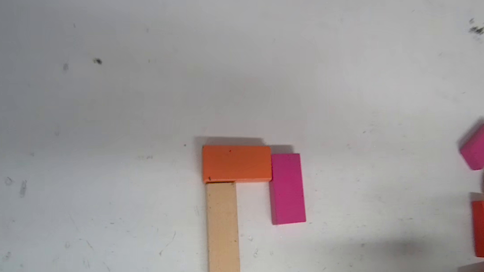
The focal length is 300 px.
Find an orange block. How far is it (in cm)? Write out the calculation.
Location: (236, 163)
Edges: (202, 164), (271, 162)
Span in pixels = √((271 - 202)² + (164 - 162)²) = 69 px
Actual span ≈ 6.0 cm
Depth = focal length × actual span / span in pixels = 300 × 6.0 / 69 = 26.1 cm
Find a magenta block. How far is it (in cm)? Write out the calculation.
Location: (287, 187)
Edges: (269, 189), (303, 187)
Span in pixels = √((303 - 269)² + (189 - 187)²) = 34 px
Actual span ≈ 3.1 cm
Depth = focal length × actual span / span in pixels = 300 × 3.1 / 34 = 27.4 cm
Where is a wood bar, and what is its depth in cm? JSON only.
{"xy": [223, 232], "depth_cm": 24.6}
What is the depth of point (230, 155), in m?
0.26
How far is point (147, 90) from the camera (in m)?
0.26
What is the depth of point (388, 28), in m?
0.36
